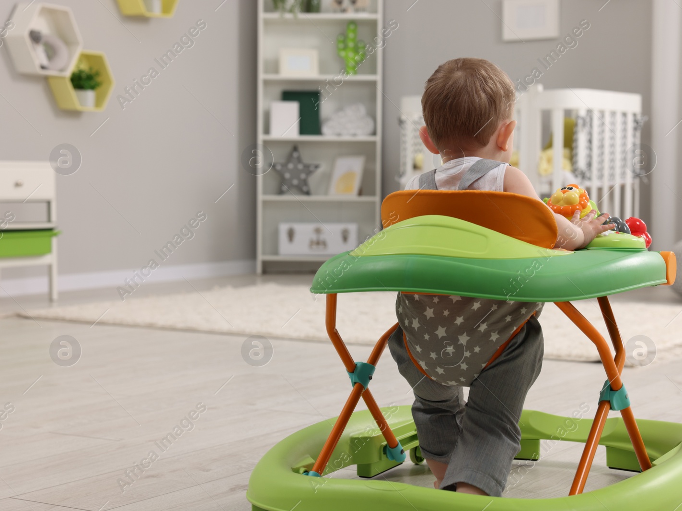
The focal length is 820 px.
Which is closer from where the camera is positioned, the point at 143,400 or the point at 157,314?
the point at 143,400

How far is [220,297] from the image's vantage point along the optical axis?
11.3 feet

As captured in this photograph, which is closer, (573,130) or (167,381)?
(167,381)

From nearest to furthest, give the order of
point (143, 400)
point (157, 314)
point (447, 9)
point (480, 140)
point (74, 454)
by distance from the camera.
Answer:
point (480, 140)
point (74, 454)
point (143, 400)
point (157, 314)
point (447, 9)

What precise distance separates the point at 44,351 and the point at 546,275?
1741mm

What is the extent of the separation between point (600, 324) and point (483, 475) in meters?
1.81

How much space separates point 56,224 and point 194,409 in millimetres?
2480

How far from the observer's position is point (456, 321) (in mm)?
1006

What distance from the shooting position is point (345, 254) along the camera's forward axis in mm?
973

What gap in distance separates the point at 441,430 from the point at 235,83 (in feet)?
13.3

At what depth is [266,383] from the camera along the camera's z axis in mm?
1836

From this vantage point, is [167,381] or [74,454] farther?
[167,381]

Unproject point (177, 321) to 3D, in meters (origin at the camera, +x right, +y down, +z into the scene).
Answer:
(-0.56, 0.22, 2.79)

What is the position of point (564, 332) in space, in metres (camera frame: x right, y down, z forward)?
(0.68, 0.23, 2.48)

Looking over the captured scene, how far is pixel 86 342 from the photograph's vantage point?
241 centimetres

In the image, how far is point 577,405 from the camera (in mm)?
1605

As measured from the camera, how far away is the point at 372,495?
903mm

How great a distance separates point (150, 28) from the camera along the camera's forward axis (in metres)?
4.28

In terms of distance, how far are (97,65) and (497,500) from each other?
3.55m

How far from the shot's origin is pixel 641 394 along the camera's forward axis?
1701mm

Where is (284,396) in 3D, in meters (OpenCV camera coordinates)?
(-0.12, 0.30, 1.71)

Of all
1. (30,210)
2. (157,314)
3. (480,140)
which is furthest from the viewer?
(30,210)

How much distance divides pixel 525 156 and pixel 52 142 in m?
2.17
